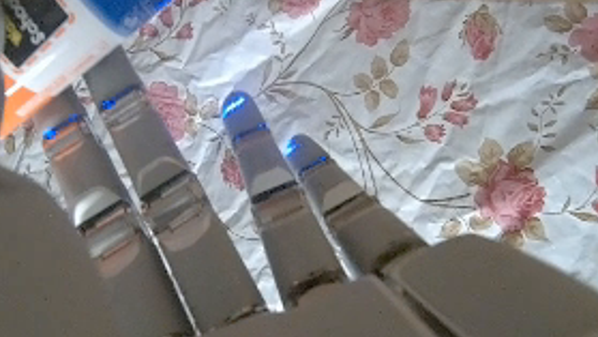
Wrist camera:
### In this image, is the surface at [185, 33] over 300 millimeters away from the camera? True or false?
true

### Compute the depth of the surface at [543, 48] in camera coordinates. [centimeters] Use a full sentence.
From where the picture was taken, the surface at [543, 48] is about 49 centimeters away.

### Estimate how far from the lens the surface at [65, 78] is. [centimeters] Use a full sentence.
Measured from the camera, the surface at [65, 78] is 12 centimeters away.

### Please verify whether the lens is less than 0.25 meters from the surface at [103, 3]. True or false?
true

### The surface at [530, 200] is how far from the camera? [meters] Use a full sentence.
The camera is separated from the surface at [530, 200] by 0.47 meters.

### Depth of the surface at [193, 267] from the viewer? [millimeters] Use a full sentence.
Relative to the camera, the surface at [193, 267] sits at a depth of 110 millimeters.

